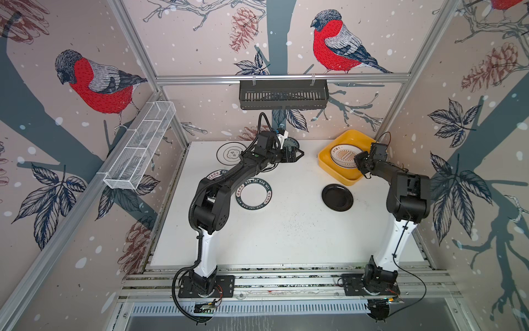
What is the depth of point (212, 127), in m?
1.19
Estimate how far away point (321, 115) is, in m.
1.14
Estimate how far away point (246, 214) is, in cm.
92.9
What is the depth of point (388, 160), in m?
1.15
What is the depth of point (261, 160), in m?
0.71
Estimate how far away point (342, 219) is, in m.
0.91
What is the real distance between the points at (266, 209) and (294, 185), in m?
0.20
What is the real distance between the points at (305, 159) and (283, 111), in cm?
30.2
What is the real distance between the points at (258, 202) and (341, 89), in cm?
70.9
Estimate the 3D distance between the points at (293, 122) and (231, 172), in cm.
66.8
